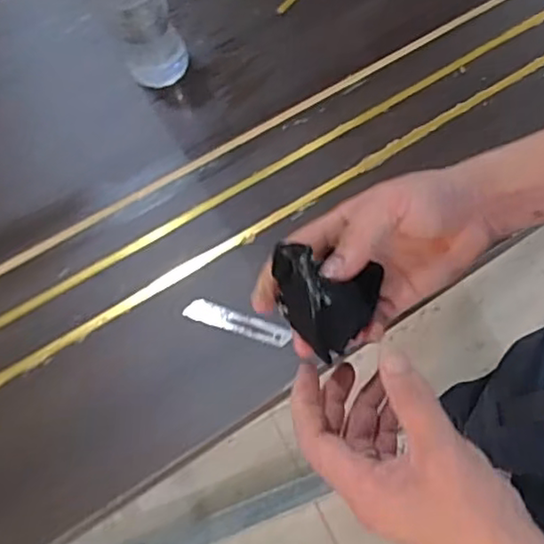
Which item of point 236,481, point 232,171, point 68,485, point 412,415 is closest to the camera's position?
point 412,415

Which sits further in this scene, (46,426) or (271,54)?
(271,54)

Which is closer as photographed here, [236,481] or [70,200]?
[70,200]

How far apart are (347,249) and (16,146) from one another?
467 mm

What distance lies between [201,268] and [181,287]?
0.025m

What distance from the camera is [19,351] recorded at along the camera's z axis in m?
0.638

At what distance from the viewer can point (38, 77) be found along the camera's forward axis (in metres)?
0.734

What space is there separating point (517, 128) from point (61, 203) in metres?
0.487

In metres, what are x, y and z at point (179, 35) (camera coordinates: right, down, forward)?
(-0.106, -0.275, 0.727)

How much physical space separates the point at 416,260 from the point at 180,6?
0.488 meters

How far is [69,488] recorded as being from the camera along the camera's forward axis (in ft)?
1.956

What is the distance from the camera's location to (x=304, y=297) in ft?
1.277

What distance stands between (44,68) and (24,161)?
0.118m

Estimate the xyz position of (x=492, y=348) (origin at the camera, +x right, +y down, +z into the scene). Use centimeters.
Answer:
(50.4, 17.1, 143.4)

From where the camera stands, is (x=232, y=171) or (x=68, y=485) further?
(x=232, y=171)

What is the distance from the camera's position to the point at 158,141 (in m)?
0.697

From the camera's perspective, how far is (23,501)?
0.595m

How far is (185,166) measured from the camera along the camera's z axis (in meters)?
0.683

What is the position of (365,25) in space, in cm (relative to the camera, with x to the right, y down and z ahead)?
(11.1, -29.2, 71.6)

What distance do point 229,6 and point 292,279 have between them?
1.568 feet

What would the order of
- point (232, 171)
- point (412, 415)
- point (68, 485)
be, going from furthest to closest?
point (232, 171) > point (68, 485) > point (412, 415)

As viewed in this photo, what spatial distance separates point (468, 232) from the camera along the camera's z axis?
41.1cm

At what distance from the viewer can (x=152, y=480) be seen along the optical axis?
59.2 centimetres
